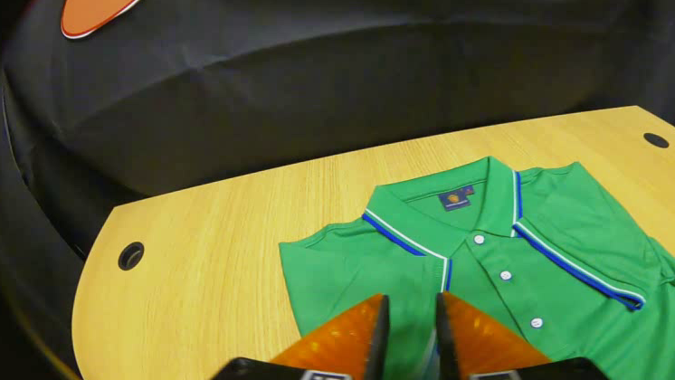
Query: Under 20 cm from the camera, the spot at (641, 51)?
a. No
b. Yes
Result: a
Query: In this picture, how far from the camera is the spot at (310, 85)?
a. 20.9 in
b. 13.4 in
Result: b
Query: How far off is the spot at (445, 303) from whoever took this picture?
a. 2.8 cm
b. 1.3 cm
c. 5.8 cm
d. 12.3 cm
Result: d
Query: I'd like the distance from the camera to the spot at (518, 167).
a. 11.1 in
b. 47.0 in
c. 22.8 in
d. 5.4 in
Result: a
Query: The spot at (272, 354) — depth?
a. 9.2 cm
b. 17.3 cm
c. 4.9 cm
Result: b
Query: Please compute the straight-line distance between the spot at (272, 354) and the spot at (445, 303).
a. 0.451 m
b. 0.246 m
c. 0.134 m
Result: c
